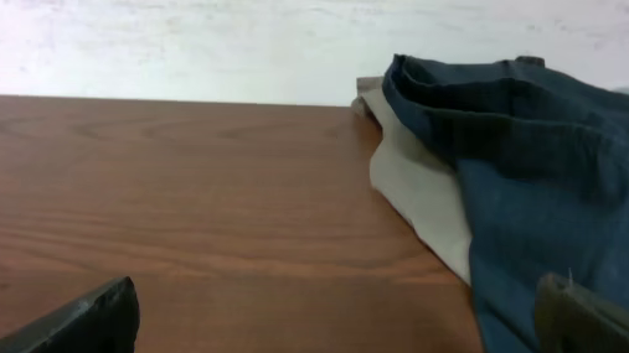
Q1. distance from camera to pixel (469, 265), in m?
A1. It's 0.309 m away.

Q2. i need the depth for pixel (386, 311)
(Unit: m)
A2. Looks like 0.295 m.

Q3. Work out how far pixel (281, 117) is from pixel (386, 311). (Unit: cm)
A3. Around 34.5 cm.

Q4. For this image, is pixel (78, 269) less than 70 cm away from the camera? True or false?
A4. True.

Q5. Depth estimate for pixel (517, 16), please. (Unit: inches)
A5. It's about 20.3 in away.

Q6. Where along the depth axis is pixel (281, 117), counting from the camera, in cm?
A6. It's roughly 57.0 cm from the lens.

